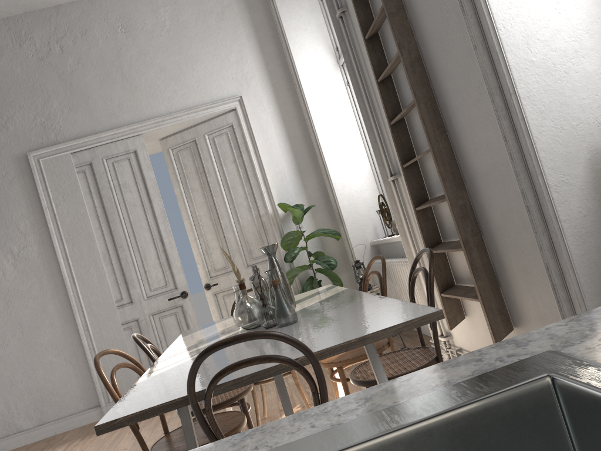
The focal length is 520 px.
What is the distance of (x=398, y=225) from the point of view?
364 cm

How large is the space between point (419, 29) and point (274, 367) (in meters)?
1.80

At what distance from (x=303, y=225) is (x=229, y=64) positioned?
6.57ft

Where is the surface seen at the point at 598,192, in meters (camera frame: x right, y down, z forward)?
(1.10, -0.14, 1.92)

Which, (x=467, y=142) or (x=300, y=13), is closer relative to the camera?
(x=467, y=142)

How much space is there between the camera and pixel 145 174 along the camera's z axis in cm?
572

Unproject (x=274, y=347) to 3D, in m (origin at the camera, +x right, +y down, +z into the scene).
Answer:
(-0.09, 0.43, 1.89)

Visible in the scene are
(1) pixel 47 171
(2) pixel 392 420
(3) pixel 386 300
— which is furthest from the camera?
(1) pixel 47 171

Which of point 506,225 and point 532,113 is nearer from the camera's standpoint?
point 532,113

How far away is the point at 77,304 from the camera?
5529 millimetres

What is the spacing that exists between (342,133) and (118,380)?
3555mm

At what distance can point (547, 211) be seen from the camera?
194 centimetres

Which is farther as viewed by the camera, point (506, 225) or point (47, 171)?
point (47, 171)

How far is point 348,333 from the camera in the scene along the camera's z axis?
171 cm

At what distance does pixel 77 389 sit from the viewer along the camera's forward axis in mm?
5475

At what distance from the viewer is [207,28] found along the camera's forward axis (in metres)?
5.88

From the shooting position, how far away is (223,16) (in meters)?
5.91

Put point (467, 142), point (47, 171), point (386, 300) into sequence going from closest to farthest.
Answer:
point (386, 300), point (467, 142), point (47, 171)

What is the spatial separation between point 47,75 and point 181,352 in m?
4.41

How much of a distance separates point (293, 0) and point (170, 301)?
3.52m

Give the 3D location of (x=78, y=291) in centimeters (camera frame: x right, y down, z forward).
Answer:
(-236, 65, 553)

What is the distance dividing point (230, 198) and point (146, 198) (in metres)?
0.92

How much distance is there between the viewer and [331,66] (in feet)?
18.5
